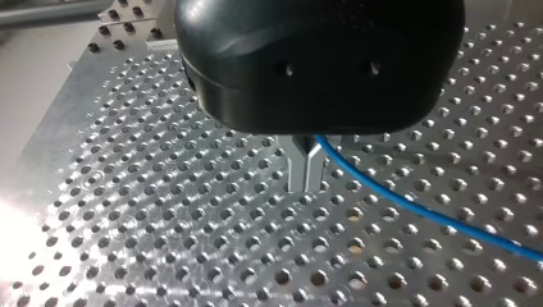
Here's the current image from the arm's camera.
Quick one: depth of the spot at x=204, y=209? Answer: 10.1 inches.
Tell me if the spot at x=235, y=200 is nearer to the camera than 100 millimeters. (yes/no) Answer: No.
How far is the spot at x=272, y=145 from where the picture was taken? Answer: 11.0 inches.
